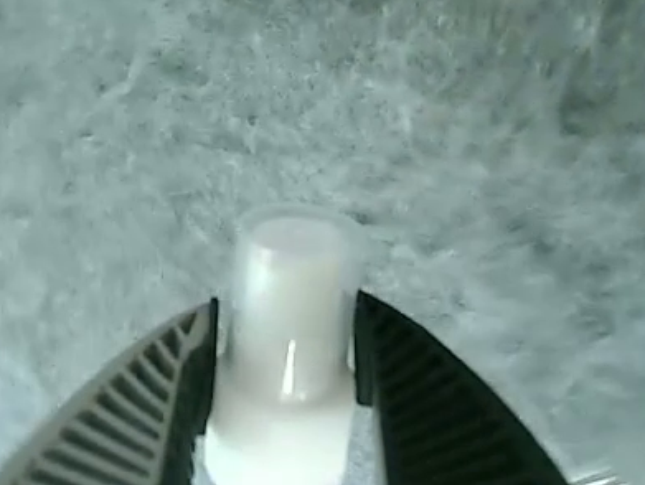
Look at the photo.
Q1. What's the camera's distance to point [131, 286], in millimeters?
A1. I'd say 248 mm.

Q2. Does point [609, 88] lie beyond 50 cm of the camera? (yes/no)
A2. no

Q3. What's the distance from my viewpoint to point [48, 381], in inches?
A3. That's 10.5 in.

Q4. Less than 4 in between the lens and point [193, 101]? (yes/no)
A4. no

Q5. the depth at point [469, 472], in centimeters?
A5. Estimated at 9.2 cm.

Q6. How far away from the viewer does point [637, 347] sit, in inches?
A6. The depth is 9.0 in.

